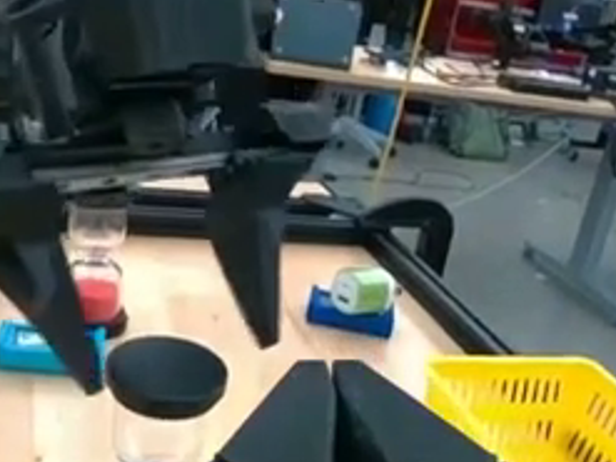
1. Guess how far the spot at (53, 330) is from the lens. (Unit: inches)
11.0 in
2. Kindly provide the distance between the spot at (495, 66) and the spot at (315, 318). (Unit: inches)
91.4 in
3. depth from camera for the spot at (315, 318)
(Unit: inches)
23.0 in
